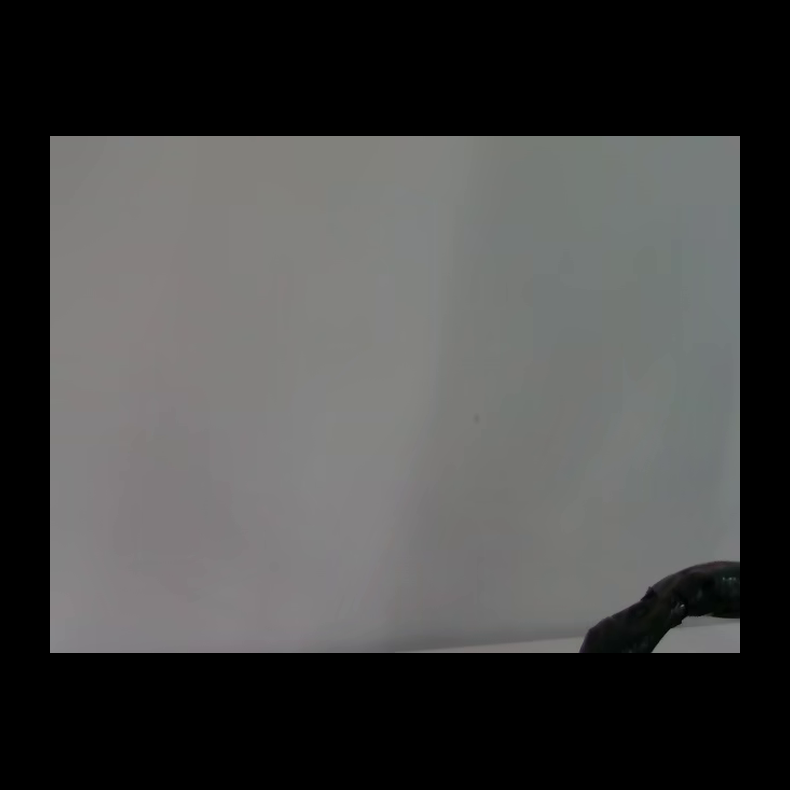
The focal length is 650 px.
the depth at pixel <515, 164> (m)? 0.417 m
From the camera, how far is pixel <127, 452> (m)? 0.374 m
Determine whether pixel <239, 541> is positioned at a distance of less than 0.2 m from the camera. No
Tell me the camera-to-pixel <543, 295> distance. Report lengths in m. 0.443 m
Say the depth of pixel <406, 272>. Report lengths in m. 0.406 m
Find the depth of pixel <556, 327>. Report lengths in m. 0.450 m
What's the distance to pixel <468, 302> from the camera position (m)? 0.424 m
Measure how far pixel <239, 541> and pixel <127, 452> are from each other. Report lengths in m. 0.087 m
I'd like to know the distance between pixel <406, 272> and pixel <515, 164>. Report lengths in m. 0.099 m
